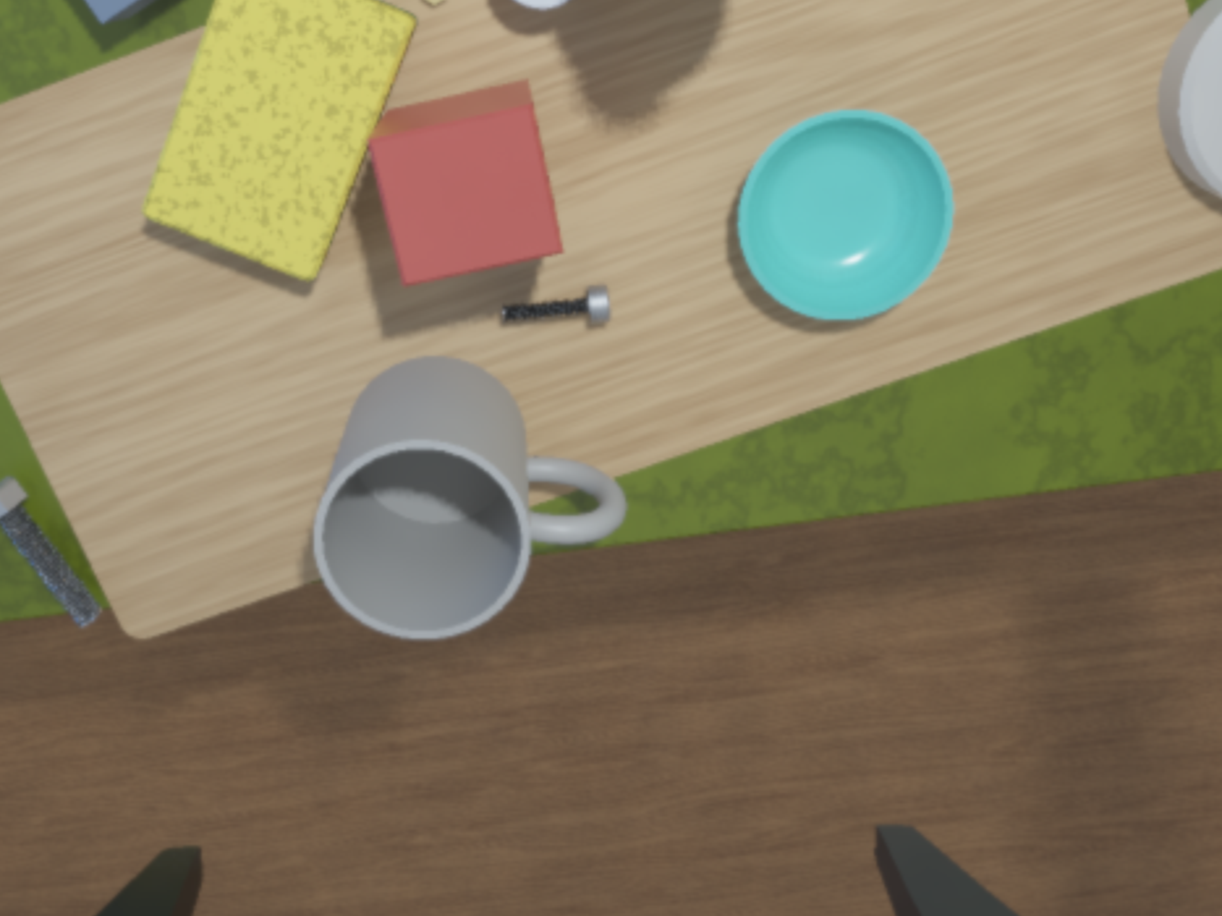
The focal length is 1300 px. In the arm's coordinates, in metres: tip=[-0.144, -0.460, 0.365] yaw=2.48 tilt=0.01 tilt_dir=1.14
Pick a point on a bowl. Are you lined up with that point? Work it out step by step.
Bowl: pixel (846, 215)
Going straight down, the gripper lands at: (517, 246)
Gap right in the image: about 0.129 m
Gap up in the image: about -0.010 m (measured in the arm's xy plane; from this camera angle, the point appears above the landing spot)
Image right, in the arm's axes = (cos(yaw), sin(yaw)) = (cos(2.48), sin(2.48)) = (-0.789, 0.614)
Image up, in the arm's axes = (-sin(yaw), cos(yaw)) = (-0.614, -0.789)
Move = gap right * image right + gap up * image up = 0.129 * (-0.789, 0.614) + (-0.010) * (-0.614, -0.789) = (-0.096, 0.087) m
New position = tip + move = (-0.144, -0.460) + (-0.096, 0.087) = (-0.240, -0.373) m
Length of the move = sqrt((-0.096)^2 + 0.087^2) = 0.130 m
Lined up (within 0.02 m)? 0.130 >= 0.02, so no
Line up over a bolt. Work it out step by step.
Bolt: pixel (566, 307)
Going straight down, the gripper lands at: (517, 246)
Gap right in the image: about 0.019 m
Gap up in the image: about -0.042 m
Image right, in the arm's axes = (cos(yaw), sin(yaw)) = (cos(2.48), sin(2.48)) = (-0.789, 0.614)
Image up, in the arm's axes = (-sin(yaw), cos(yaw)) = (-0.614, -0.789)
Move = gap right * image right + gap up * image up = 0.019 * (-0.789, 0.614) + (-0.042) * (-0.614, -0.789) = (0.011, 0.045) m
New position = tip + move = (-0.144, -0.460) + (0.011, 0.045) = (-0.133, -0.415) m
Length of the move = sqrt(0.011^2 + 0.045^2) = 0.046 m
Lined up before the move (within 0.02 m)? 0.046 >= 0.02, so no
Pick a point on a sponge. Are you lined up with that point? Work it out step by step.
Sponge: pixel (278, 113)
Going straight down, the gripper lands at: (517, 246)
Gap right in the image: about -0.085 m
Gap up in the image: about 0.039 m
Image right, in the arm's axes = (cos(yaw), sin(yaw)) = (cos(2.48), sin(2.48)) = (-0.789, 0.614)
Image up, in the arm's axes = (-sin(yaw), cos(yaw)) = (-0.614, -0.789)
Move = gap right * image right + gap up * image up = -0.085 * (-0.789, 0.614) + 0.039 * (-0.614, -0.789) = (0.043, -0.083) m
New position = tip + move = (-0.144, -0.460) + (0.043, -0.083) = (-0.101, -0.543) m
Length of the move = sqrt(0.043^2 + (-0.083)^2) = 0.093 m
Lined up (within 0.02 m)? 0.093 >= 0.02, so no
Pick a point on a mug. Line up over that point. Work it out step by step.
Mug: pixel (438, 509)
Going straight down, the gripper lands at: (517, 246)
Gap right in the image: about -0.035 m
Gap up in the image: about -0.129 m
Image right, in the arm's axes = (cos(yaw), sin(yaw)) = (cos(2.48), sin(2.48)) = (-0.789, 0.614)
Image up, in the arm's axes = (-sin(yaw), cos(yaw)) = (-0.614, -0.789)
Move = gap right * image right + gap up * image up = -0.035 * (-0.789, 0.614) + (-0.129) * (-0.614, -0.789) = (0.107, 0.080) m
New position = tip + move = (-0.144, -0.460) + (0.107, 0.080) = (-0.037, -0.380) m
Length of the move = sqrt(0.107^2 + 0.080^2) = 0.134 m
Lined up before the move (within 0.02 m)? 0.134 >= 0.02, so no
